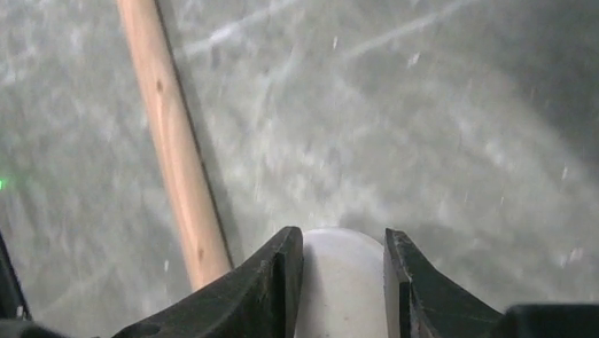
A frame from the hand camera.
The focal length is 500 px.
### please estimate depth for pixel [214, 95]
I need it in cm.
In this image, the depth of pixel [214, 95] is roughly 19.7 cm.

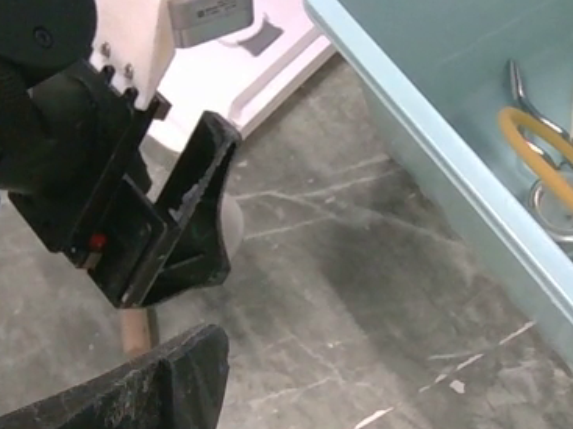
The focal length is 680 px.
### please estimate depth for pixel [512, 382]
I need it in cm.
In this image, the depth of pixel [512, 382] is roughly 35.0 cm.

